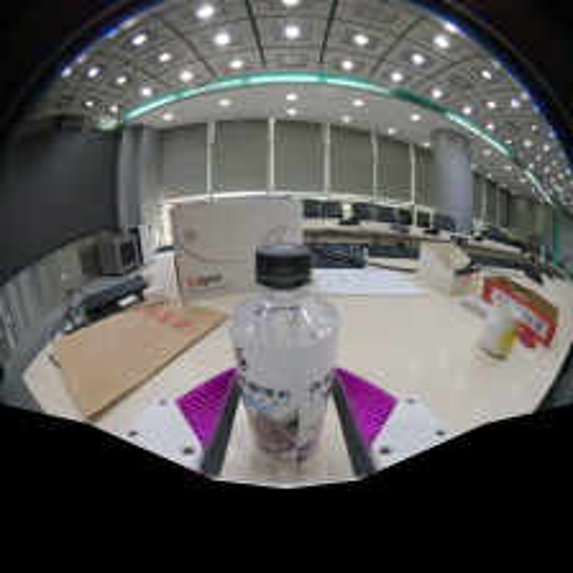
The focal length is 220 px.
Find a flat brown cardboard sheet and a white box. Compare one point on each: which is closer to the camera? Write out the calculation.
Flat brown cardboard sheet: at (129, 349), depth ≈ 29.9 cm
White box: at (231, 251), depth ≈ 49.2 cm
Depths: 29.9 < 49.2
Closer to the camera: flat brown cardboard sheet
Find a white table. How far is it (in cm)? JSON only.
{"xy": [410, 346], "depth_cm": 32.7}
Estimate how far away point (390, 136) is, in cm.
453.9
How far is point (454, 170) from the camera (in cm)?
309.2
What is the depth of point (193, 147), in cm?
405.5
